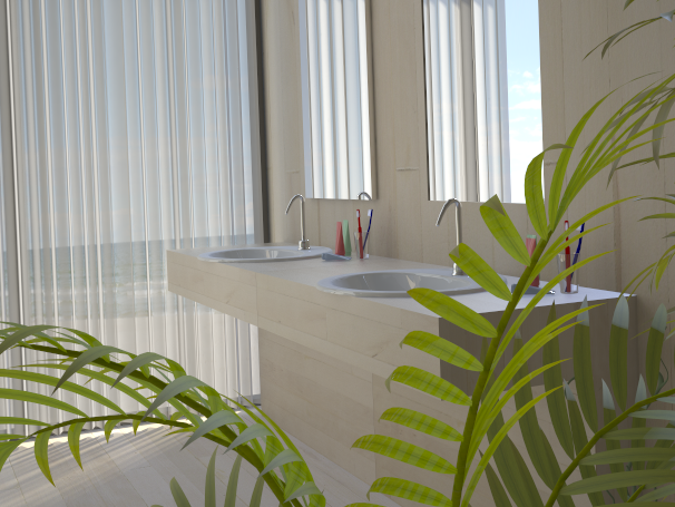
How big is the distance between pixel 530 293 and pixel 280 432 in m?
1.66

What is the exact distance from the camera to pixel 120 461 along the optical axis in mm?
3900

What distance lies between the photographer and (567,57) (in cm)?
246

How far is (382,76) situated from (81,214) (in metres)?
1.52

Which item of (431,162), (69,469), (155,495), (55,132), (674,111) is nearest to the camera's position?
(674,111)

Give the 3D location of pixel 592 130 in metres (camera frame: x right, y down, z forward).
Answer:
(0.63, -0.30, 2.39)

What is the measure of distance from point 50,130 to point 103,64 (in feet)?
1.17

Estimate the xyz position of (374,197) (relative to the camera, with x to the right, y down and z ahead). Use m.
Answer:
(0.13, -0.20, 3.55)

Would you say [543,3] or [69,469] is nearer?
[543,3]

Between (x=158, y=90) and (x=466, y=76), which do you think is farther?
(x=158, y=90)

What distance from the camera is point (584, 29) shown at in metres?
2.39

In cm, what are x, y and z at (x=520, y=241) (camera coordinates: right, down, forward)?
(12, -1, 62)

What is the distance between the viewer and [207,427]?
64 cm

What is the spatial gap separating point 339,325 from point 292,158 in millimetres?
1855

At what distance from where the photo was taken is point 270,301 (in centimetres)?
308

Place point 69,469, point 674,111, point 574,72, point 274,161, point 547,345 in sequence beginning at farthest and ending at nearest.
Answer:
1. point 274,161
2. point 69,469
3. point 574,72
4. point 674,111
5. point 547,345

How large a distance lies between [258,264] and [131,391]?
260 cm

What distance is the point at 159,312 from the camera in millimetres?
4382

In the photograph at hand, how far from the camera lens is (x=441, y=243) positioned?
123 inches

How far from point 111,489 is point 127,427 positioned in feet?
2.86

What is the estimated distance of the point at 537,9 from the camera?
2567 mm

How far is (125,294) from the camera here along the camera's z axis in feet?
14.2
